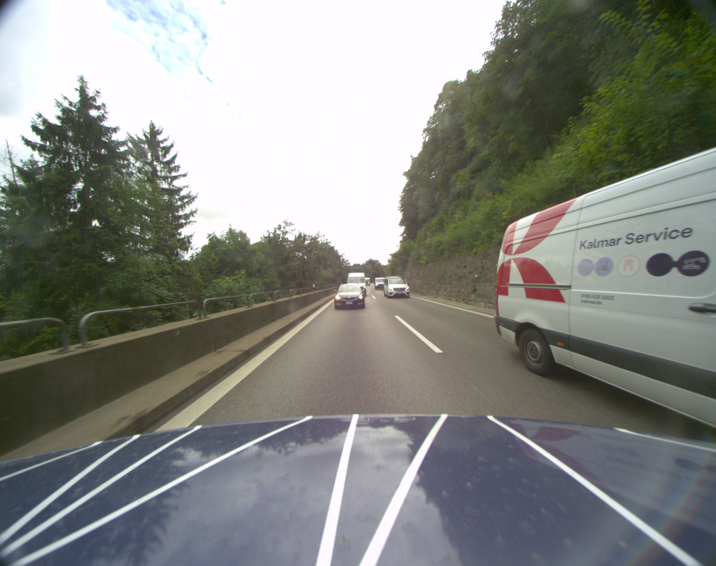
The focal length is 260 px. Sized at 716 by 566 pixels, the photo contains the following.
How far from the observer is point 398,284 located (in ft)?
82.3

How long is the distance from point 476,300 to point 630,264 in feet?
10.6

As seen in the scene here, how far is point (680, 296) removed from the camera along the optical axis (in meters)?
2.24

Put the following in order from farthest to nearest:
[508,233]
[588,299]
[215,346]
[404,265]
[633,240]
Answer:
[404,265]
[215,346]
[508,233]
[588,299]
[633,240]

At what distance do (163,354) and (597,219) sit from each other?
20.5 ft

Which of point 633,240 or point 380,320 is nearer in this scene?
point 633,240

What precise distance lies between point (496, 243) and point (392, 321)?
608cm

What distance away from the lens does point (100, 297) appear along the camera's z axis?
37.7 ft

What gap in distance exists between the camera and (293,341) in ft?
25.1

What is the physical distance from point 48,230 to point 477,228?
2008 cm

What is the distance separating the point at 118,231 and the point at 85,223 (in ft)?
4.15

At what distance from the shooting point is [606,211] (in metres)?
3.16

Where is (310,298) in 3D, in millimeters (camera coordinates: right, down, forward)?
(-3149, 1006, 17348)

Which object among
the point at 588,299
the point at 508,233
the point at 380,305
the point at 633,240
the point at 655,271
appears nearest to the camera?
the point at 655,271

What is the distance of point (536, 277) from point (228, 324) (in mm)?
6275

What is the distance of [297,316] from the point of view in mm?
12015

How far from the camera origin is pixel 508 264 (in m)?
4.74

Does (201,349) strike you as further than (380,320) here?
No

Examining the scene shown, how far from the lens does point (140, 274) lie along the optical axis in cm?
1087

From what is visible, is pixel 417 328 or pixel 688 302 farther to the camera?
pixel 417 328

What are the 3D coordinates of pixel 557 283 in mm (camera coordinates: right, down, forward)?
(2698, 7, 3569)

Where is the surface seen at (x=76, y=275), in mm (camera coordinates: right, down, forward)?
(-10635, -298, 9817)

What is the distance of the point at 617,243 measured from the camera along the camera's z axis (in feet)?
9.17
